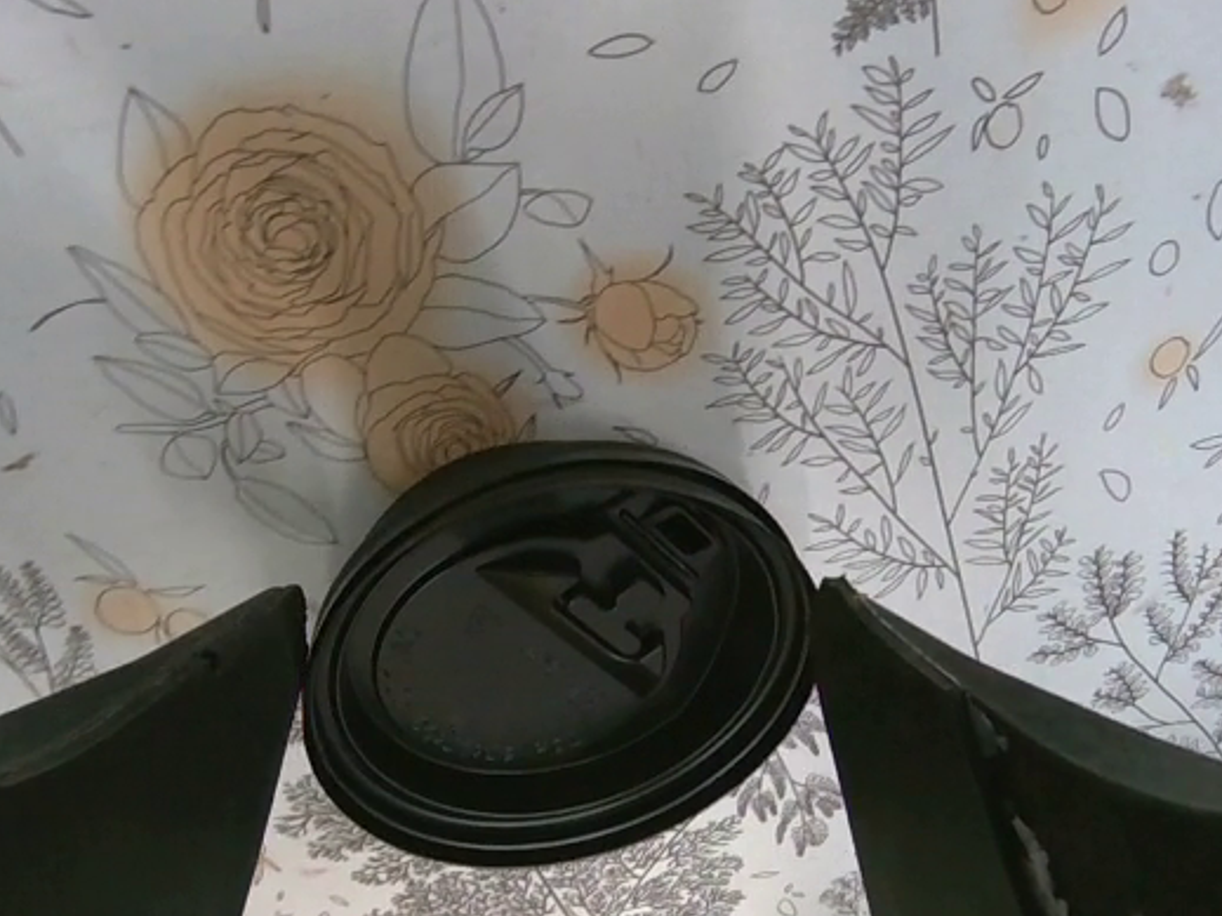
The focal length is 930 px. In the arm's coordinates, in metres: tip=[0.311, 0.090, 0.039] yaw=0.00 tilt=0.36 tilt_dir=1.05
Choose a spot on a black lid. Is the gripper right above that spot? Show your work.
Black lid: at (556, 658)
Where the gripper would land: (546, 564)
Offset right in the picture ≈ 0.001 m
Offset up in the picture ≈ -0.022 m
Picture right, in the arm's axes = (cos(yaw), sin(yaw)) = (cos(0.00), sin(0.00)) = (1.000, 0.000)
Picture up, in the arm's axes = (-sin(yaw), cos(yaw)) = (0.000, 1.000)
Move = offset right * picture right + offset up * picture up = 0.001 * (1.000, 0.000) + (-0.022) * (0.000, 1.000) = (0.001, -0.022) m
New position = tip + move = (0.311, 0.090) + (0.001, -0.022) = (0.312, 0.068) m
Length of the move = sqrt(0.001^2 + (-0.022)^2) = 0.022 m
Lined up (within 0.02 m)? 0.022 >= 0.02, so no
